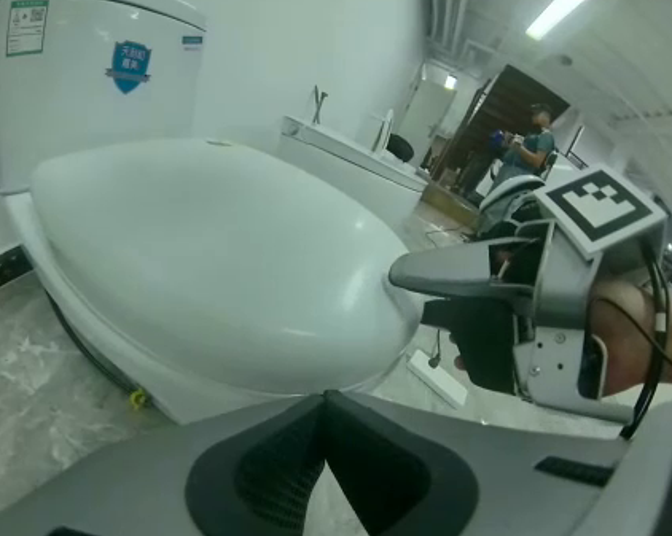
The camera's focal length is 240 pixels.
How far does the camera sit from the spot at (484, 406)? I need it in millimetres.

Roughly 733 millimetres.

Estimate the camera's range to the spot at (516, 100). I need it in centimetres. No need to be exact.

Roughly 320 centimetres.

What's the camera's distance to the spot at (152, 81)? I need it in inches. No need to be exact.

Roughly 10 inches.

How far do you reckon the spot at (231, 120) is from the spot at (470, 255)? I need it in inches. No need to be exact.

Roughly 46 inches.

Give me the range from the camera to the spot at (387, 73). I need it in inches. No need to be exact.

Roughly 92 inches.

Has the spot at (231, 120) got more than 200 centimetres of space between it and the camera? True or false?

False.

